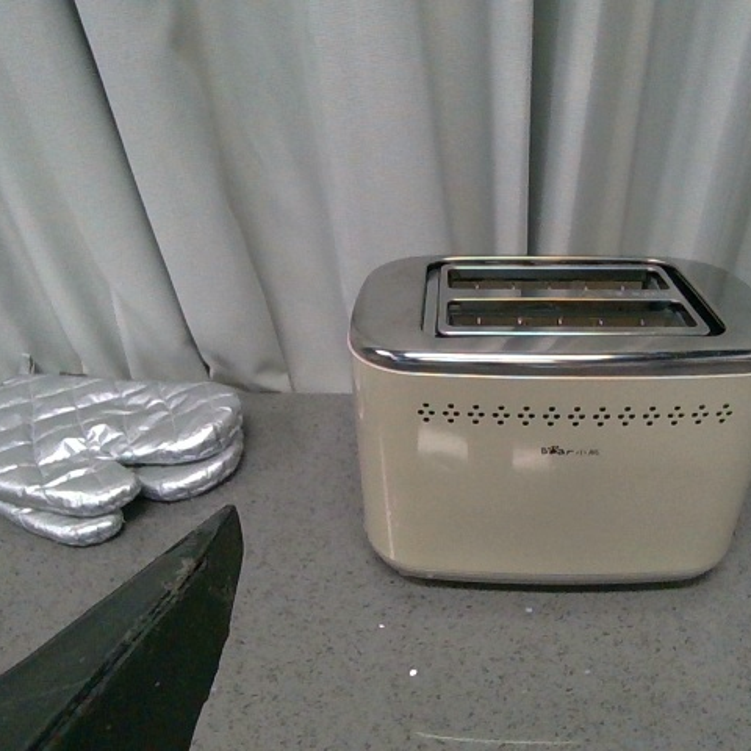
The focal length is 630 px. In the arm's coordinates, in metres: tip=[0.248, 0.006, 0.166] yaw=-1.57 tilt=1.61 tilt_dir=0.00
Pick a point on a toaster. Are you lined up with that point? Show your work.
Toaster: at (568, 454)
Spot straight below the gripper: below the image
Error right in the image ≈ 0.062 m
Error up in the image ≈ 0.208 m
Image right, in the arm's axes = (cos(yaw), sin(yaw)) = (cos(-1.57), sin(-1.57)) = (0.001, -1.000)
Image up, in the arm's axes = (-sin(yaw), cos(yaw)) = (1.000, 0.001)
Move = error right × image right + error up × image up = 0.062 × (0.001, -1.000) + 0.208 × (1.000, 0.001) = (0.208, -0.062) m
Goal = tip + move = (0.248, 0.006) + (0.208, -0.062) = (0.456, -0.056) m
Length of the move = √(0.208² + (-0.062)²) = 0.217 m
Lined up (within 0.02 m)? 0.217 ≥ 0.02, so no
